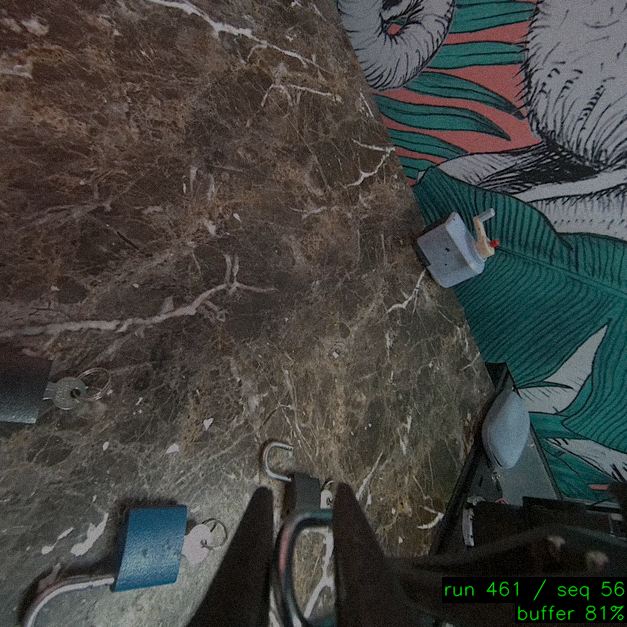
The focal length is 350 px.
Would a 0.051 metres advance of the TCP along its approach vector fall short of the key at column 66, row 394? yes
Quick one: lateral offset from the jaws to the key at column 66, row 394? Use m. 0.127 metres to the left
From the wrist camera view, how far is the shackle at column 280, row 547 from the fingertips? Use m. 0.011 metres
